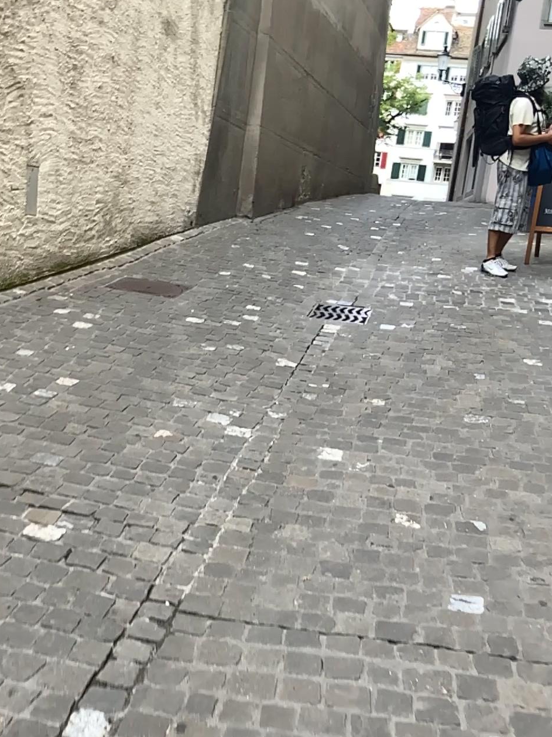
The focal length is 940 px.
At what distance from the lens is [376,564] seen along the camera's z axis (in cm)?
286

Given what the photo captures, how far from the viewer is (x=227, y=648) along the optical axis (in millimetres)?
2348

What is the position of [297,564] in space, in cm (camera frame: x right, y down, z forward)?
(7, 60, 282)

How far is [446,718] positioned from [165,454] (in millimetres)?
1692

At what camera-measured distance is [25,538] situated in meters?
2.76

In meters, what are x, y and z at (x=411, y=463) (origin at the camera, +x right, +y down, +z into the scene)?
(0.53, 0.37, 3.67)

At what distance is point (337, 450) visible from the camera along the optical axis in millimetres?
3747

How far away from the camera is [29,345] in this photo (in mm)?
4629

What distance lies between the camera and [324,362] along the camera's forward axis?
4.92 metres

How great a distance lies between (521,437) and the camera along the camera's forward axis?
159 inches

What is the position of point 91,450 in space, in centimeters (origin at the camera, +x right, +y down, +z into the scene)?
(-69, 31, 348)

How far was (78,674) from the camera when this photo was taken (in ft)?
7.10

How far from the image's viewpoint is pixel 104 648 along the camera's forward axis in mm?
2289
